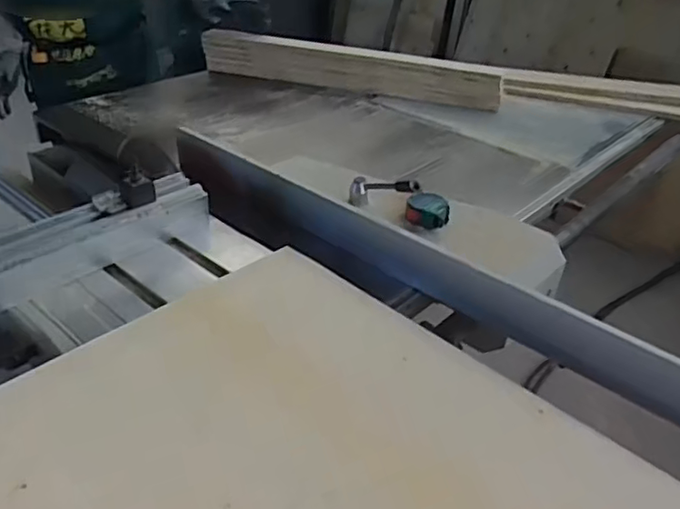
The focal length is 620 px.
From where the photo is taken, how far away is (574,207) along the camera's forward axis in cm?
117.3

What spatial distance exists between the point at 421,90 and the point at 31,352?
1.005 meters

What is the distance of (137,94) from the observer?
64.53 inches

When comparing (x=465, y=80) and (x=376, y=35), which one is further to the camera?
(x=376, y=35)

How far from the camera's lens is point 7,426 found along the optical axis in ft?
2.078

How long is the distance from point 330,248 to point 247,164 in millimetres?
204

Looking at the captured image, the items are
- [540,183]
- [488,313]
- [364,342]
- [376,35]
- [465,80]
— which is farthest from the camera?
[376,35]

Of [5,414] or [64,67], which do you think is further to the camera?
[64,67]

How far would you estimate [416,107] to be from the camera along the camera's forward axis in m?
1.442

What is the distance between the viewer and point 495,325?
835 mm

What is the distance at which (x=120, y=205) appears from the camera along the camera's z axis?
90.7 cm

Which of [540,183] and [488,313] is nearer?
[488,313]

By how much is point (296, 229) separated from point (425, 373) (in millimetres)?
396

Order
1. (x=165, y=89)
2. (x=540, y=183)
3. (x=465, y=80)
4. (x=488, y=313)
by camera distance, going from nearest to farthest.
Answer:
(x=488, y=313) → (x=540, y=183) → (x=465, y=80) → (x=165, y=89)

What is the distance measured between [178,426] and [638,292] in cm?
189.8

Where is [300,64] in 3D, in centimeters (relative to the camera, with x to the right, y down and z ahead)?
(-9.7, -46.6, 151.4)

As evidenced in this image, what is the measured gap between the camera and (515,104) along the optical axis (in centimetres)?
152.4

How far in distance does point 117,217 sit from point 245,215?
23.2 cm

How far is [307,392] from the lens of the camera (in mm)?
681

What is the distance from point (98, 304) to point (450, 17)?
1.996 metres

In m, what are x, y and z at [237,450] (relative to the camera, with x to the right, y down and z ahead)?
(-0.105, 0.201, 0.634)

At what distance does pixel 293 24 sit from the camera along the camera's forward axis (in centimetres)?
260.5

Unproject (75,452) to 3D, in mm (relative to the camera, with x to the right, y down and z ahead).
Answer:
(-267, 200, 624)
